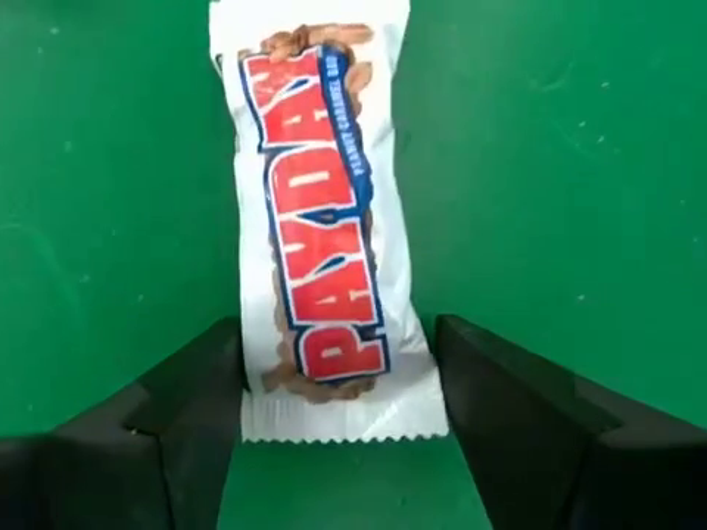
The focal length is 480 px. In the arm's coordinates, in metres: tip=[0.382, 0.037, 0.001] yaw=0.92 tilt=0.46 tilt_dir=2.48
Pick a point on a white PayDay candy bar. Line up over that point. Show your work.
White PayDay candy bar: at (342, 374)
Spot straight below the gripper: (336, 345)
Gap right in the image: about 0.000 m
Gap up in the image: about -0.005 m
Image right, in the arm's axes = (cos(yaw), sin(yaw)) = (cos(0.92), sin(0.92)) = (0.606, 0.796)
Image up, in the arm's axes = (-sin(yaw), cos(yaw)) = (-0.796, 0.606)
Move = gap right * image right + gap up * image up = 0.000 * (0.606, 0.796) + (-0.005) * (-0.796, 0.606) = (0.004, -0.003) m
Target = tip + move = (0.382, 0.037) + (0.004, -0.003) = (0.386, 0.034) m
Length of the move = sqrt(0.004^2 + (-0.003)^2) = 0.005 m
Lined up before moving (within 0.02 m)? 0.005 < 0.02, so yes
